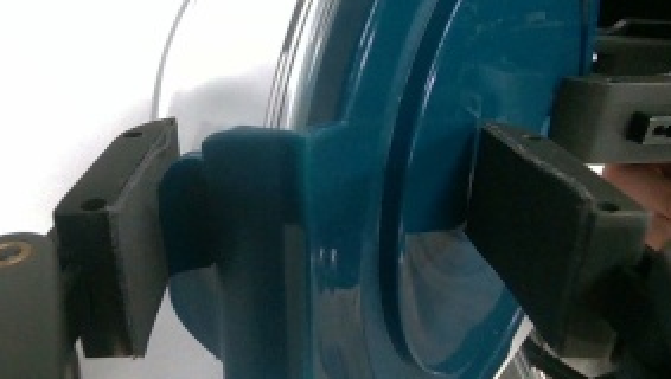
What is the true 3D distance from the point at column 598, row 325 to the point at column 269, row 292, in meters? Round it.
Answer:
Looks like 0.05 meters.
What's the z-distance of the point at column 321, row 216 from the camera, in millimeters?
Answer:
About 78 millimeters.
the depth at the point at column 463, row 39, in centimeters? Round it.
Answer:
Around 10 centimeters.
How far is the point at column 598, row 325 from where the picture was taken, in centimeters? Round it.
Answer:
It's 8 centimeters away.
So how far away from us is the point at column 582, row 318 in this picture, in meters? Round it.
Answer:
0.08 meters or so.
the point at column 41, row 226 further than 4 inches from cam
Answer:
Yep
